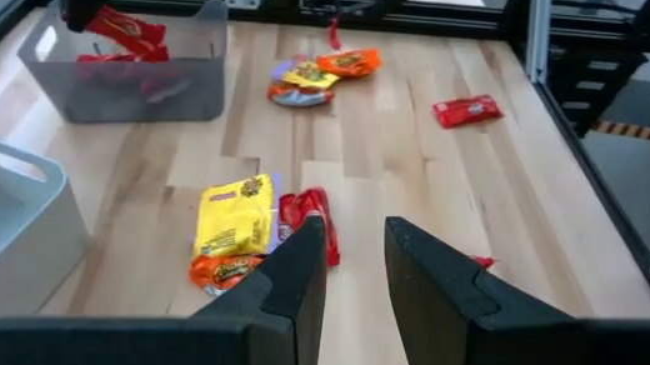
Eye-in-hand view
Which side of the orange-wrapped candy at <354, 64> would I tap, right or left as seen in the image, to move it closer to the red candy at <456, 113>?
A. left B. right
A. left
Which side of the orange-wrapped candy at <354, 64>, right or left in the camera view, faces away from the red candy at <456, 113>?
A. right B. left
B. left
